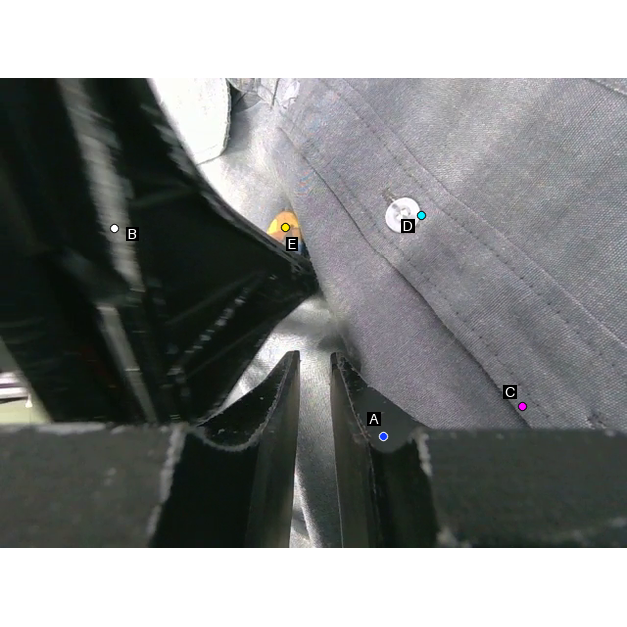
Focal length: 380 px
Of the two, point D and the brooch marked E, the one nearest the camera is point D.
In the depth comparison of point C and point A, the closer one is point A.
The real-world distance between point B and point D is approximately 8.7 cm.
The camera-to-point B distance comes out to 7.1 cm.
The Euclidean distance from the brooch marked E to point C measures 11.4 cm.
